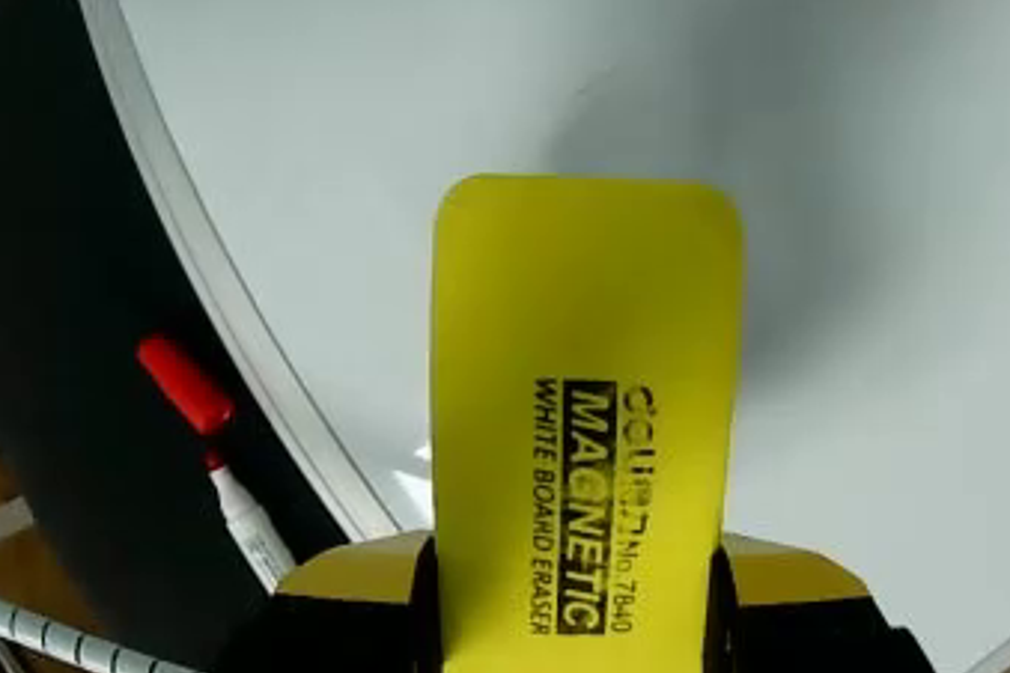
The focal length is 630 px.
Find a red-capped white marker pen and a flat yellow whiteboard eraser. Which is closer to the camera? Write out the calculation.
Red-capped white marker pen: pixel (254, 531), depth ≈ 17.9 cm
Flat yellow whiteboard eraser: pixel (585, 439), depth ≈ 8.9 cm
Comparison: 8.9 < 17.9
Closer to the camera: flat yellow whiteboard eraser
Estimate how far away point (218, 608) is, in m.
0.189
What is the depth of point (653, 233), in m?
0.092
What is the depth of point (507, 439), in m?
0.089
